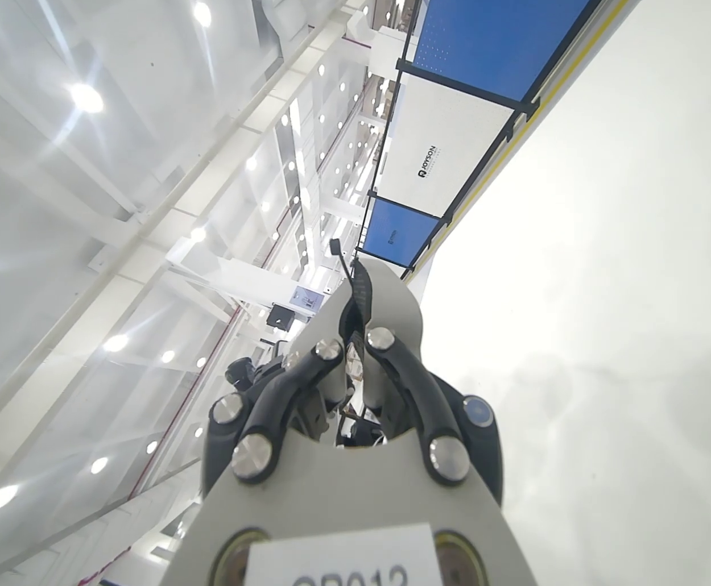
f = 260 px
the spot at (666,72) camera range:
17 cm
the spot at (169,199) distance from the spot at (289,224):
248 cm
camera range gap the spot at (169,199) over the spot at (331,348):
313 cm
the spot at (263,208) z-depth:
463 cm
